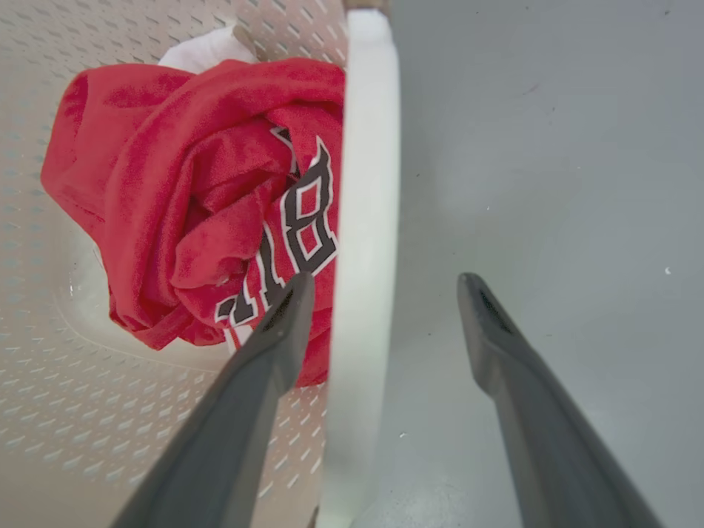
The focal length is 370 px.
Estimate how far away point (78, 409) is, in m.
0.218
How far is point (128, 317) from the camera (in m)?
0.191
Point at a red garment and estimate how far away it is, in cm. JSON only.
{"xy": [175, 161], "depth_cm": 16.6}
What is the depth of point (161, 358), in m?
0.270
